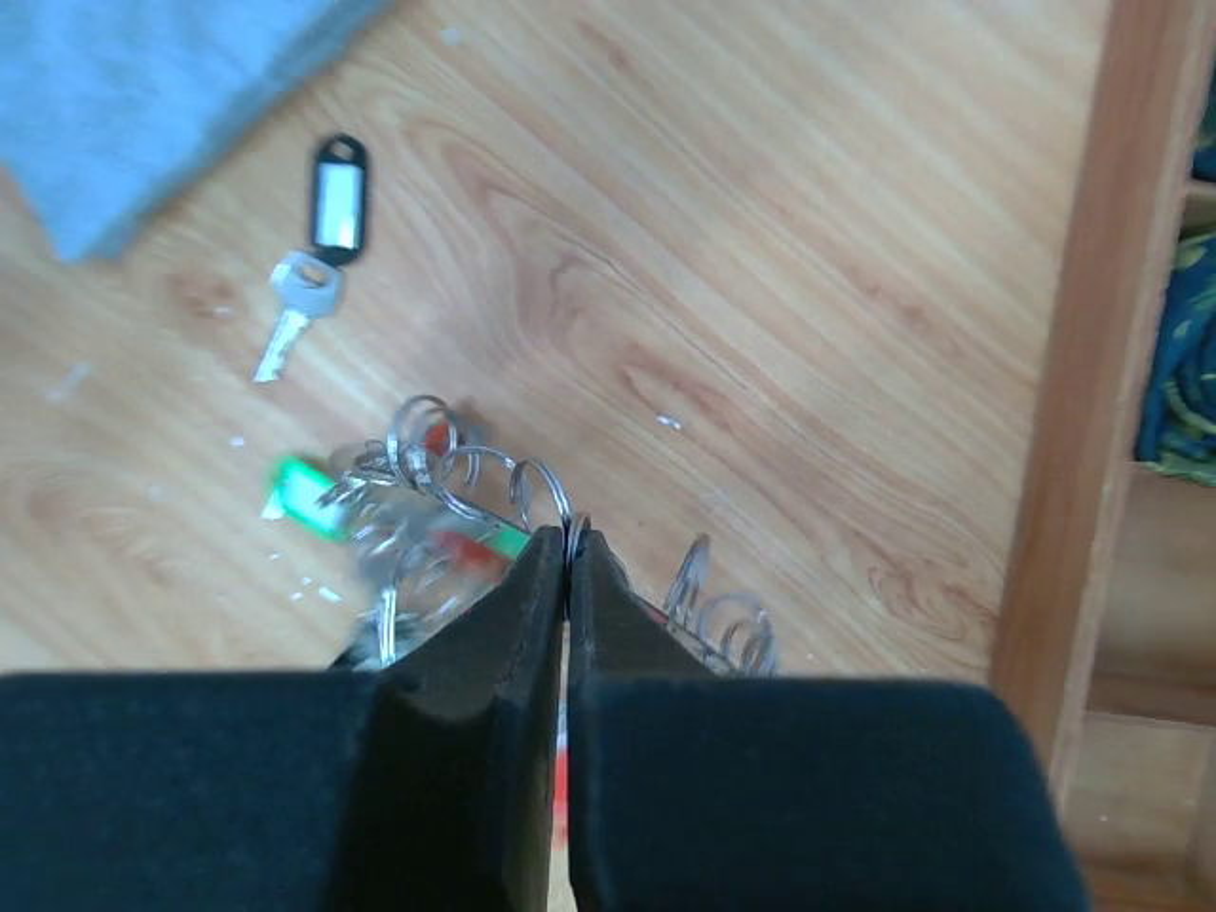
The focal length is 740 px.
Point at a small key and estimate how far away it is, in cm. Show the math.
Position in the image: (306, 284)
Endpoints: (274, 379), (315, 257)
Apparent span = sqrt((315 - 274)^2 + (379 - 257)^2) = 129 px
Physical span ≈ 5.0 cm
Depth = focal length * physical span / apparent span = 740 * 5.0 / 129 = 28.7 cm
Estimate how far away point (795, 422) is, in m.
0.284
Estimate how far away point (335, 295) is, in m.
0.281
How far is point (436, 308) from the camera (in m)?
0.282
